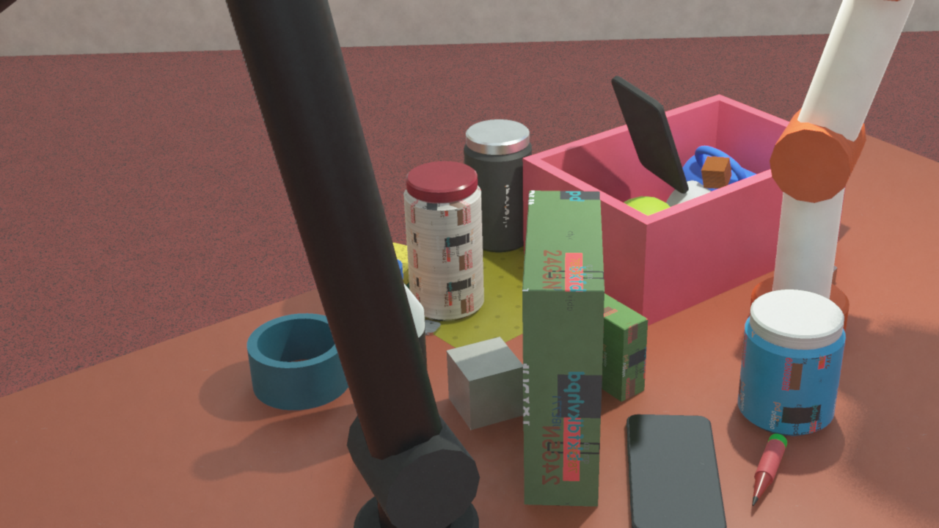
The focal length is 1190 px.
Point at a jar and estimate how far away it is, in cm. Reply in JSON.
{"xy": [791, 362], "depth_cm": 101.1}
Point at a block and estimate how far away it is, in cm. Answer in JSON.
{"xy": [485, 383], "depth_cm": 105.8}
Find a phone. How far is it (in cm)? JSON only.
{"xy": [650, 133], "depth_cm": 126.6}
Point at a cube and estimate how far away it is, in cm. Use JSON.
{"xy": [716, 172], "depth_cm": 131.0}
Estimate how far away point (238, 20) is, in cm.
67.7
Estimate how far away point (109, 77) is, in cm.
378.5
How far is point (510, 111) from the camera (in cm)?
343.5
